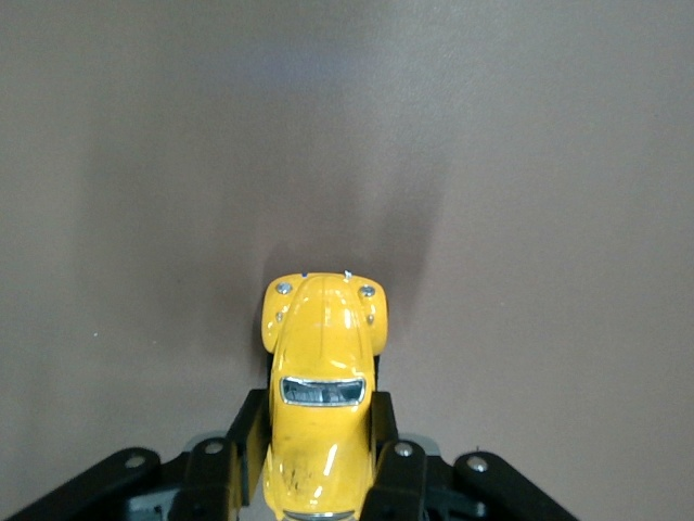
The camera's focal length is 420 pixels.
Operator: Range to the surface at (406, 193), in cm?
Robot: ~16.8 centimeters
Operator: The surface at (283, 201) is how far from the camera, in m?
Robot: ~0.163 meters
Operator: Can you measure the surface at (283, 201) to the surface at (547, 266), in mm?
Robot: ~114 millimeters
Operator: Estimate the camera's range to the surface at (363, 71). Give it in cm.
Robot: ~16.0 centimeters
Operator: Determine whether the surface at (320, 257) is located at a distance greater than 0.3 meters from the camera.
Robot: nope
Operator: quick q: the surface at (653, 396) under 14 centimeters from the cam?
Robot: nope
